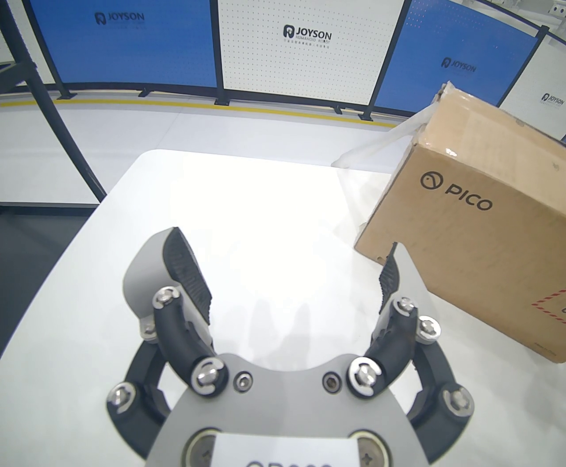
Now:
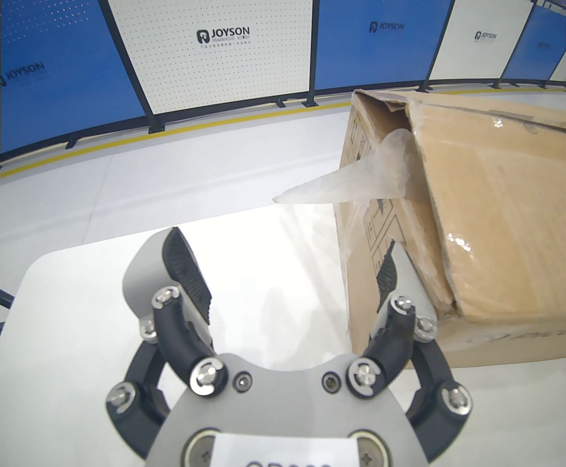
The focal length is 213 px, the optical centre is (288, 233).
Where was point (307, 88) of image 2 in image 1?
[367, 102]
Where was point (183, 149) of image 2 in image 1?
[240, 125]
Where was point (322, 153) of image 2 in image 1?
[365, 164]
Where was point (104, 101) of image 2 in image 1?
[185, 65]
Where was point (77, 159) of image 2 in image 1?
[147, 108]
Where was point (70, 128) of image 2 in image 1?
[147, 79]
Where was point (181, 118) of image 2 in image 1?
[247, 98]
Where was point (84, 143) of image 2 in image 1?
[156, 96]
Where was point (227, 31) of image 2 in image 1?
[311, 32]
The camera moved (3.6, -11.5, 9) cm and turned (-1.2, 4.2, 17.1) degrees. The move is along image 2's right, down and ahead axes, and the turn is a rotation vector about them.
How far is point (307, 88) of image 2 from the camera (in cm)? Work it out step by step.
In image 1: (367, 102)
Lens distortion: small
Without the rotation = (367, 102) rotated by (1.2, -4.2, -17.1) degrees = (309, 83)
Disparity in y = 83 - 88 = -5 px, too small to triangulate
Estimated depth ≈ 207.9 cm
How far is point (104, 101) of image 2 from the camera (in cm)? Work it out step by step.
In image 1: (185, 65)
Lens distortion: too large to triangulate
Estimated depth ≈ 157.4 cm
